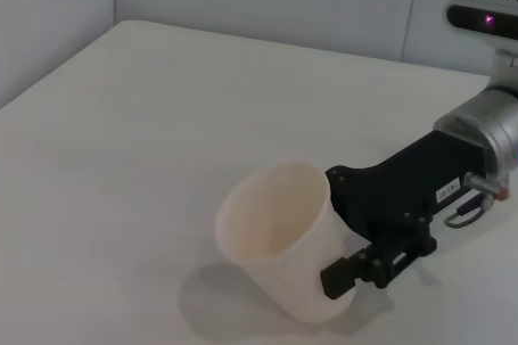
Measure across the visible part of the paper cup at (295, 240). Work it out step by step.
Actual size ≈ 6.7 cm
Edge pixels: (257, 284), (330, 203)
Size in pixels = √((330 - 257)² + (284 - 203)²) = 109 px
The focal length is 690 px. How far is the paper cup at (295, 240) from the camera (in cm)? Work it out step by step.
Distance = focal length × actual size / size in pixels = 690 × 6.7 / 109 = 42.4 cm
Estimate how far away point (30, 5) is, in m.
0.723
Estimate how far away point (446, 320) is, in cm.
45.9
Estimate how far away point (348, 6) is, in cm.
89.0
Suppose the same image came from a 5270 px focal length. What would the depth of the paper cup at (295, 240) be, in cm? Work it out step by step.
Distance = focal length × actual size / size in pixels = 5270 × 6.7 / 109 = 323.9 cm
